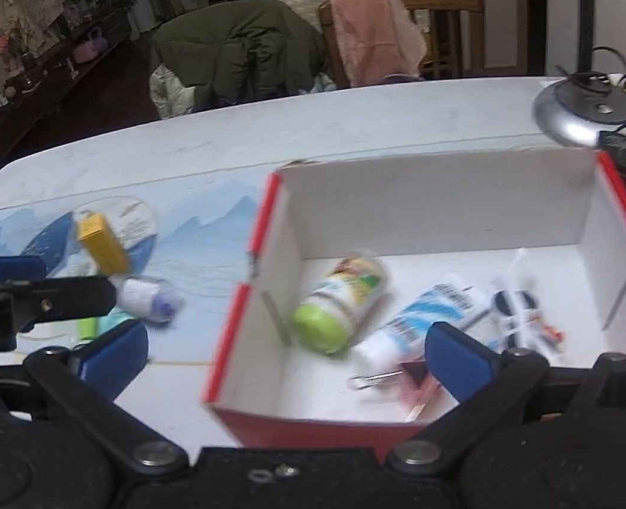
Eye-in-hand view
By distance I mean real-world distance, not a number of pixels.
point-to-point distance the spot at pixel (188, 33)–the spot at pixel (332, 258): 45 inches
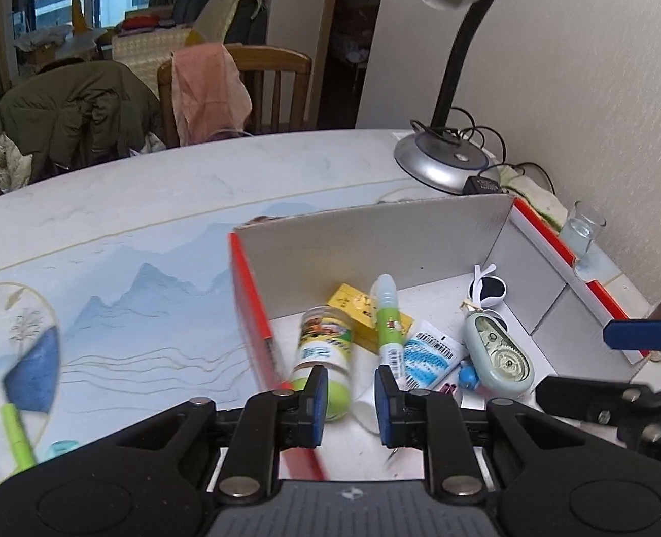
point-to-point distance the spot at pixel (346, 96)–the spot at pixel (635, 184): 111 inches
